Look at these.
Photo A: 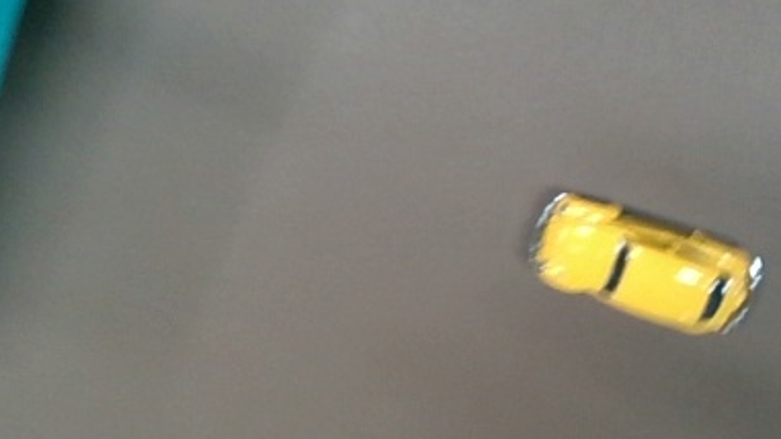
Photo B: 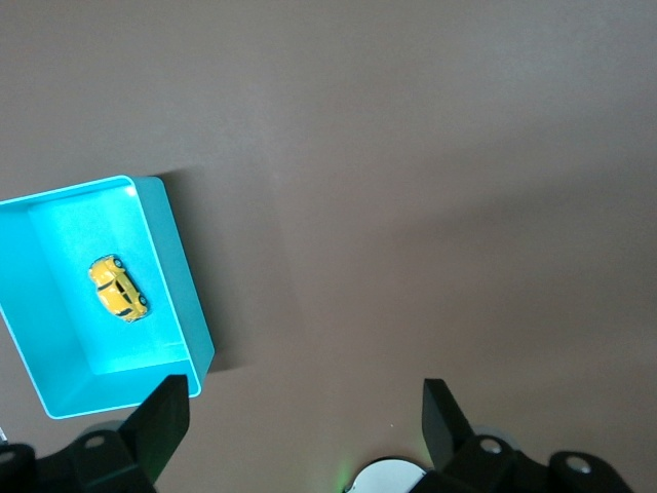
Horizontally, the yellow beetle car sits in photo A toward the right.
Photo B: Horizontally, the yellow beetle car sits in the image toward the left.
